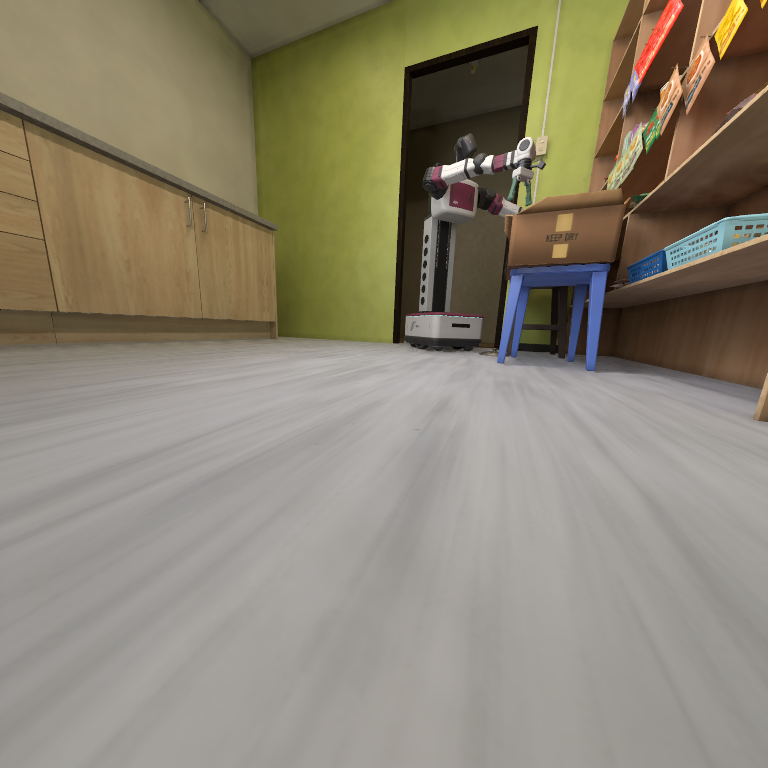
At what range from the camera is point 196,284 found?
5.723 feet

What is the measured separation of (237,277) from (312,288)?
82.1 cm

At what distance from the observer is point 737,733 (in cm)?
10.0

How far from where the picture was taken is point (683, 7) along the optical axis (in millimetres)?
952

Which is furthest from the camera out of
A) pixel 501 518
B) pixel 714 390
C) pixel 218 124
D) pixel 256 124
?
pixel 256 124

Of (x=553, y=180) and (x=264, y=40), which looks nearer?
(x=553, y=180)

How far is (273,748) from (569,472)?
0.298 m

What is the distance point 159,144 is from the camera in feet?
6.505

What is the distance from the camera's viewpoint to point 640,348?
156.0 centimetres

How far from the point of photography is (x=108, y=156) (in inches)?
51.36

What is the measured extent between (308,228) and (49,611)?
3006 mm

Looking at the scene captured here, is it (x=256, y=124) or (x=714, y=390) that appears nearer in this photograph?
(x=714, y=390)

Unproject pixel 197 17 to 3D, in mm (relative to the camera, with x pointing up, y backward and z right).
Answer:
(2776, -2118, -1413)

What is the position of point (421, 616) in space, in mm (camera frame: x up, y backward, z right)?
(-113, -136, 18)

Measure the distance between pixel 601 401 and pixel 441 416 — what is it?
1.311ft

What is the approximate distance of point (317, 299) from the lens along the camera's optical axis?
272.8cm

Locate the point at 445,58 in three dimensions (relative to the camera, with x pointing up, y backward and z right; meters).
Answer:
(2.323, -1.996, 0.439)

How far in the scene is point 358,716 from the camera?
10.1 centimetres

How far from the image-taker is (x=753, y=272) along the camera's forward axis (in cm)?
76.6

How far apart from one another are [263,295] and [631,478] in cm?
244.3

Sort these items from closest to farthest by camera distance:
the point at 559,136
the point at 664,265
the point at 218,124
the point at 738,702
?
the point at 738,702, the point at 664,265, the point at 559,136, the point at 218,124

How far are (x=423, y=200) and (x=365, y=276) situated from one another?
177.1cm
